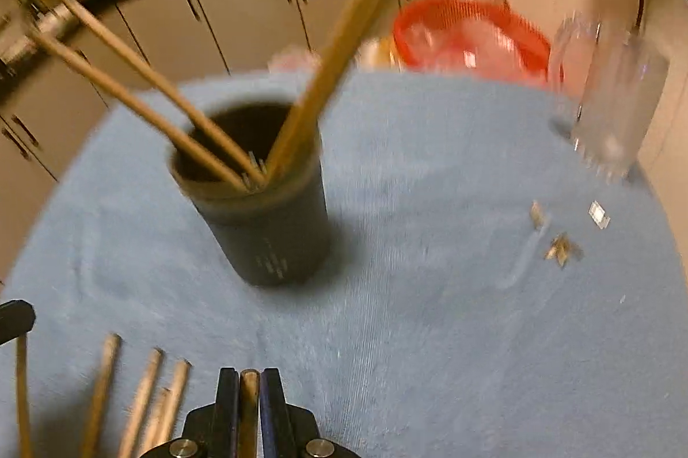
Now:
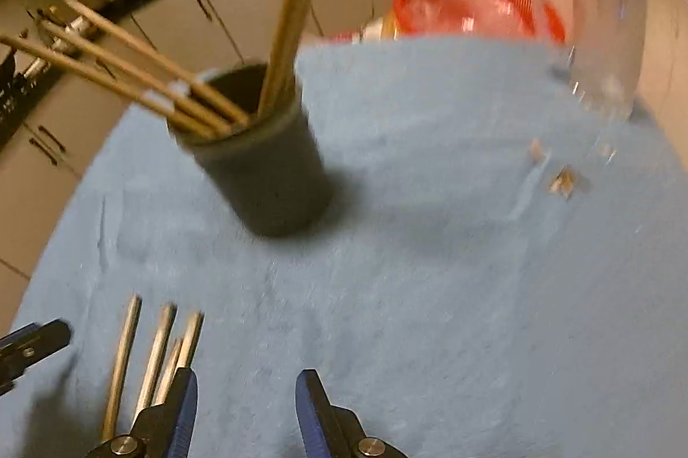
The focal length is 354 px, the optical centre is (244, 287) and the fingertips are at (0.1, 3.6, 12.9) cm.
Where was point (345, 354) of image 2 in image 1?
[341, 418]
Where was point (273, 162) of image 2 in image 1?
[280, 216]
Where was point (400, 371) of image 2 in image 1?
[396, 435]
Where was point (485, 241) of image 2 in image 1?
[481, 308]
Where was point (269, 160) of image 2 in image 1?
[277, 215]
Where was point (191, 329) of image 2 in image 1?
[178, 379]
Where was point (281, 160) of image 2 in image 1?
[288, 215]
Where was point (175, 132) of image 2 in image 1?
[178, 174]
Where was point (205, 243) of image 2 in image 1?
[194, 284]
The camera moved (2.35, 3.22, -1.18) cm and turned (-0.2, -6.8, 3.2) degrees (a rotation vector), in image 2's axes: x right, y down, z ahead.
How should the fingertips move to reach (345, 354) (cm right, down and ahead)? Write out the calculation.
In image 1: (341, 418)
Lens distortion: too large to triangulate
Estimated depth ≈ 19.0 cm
Right of the camera ≈ 5.6 cm
Down from the camera ≈ 3.8 cm
From the fingertips = (right, down, depth) − fingertips = (5.6, 3.8, 19.0) − (0.1, 3.6, 12.9) = (5.5, 0.2, 6.1) cm
Between the fingers? no
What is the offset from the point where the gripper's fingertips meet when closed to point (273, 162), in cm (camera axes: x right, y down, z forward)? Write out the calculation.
In image 1: (280, 216)
Lens distortion: too large to triangulate
Estimated depth ≈ 18.6 cm
Right of the camera ≈ 1.6 cm
Down from the camera ≈ -6.9 cm
From the fingertips = (right, down, depth) − fingertips = (1.6, -6.9, 18.6) − (0.1, 3.6, 12.9) = (1.5, -10.5, 5.7) cm
Between the fingers? no
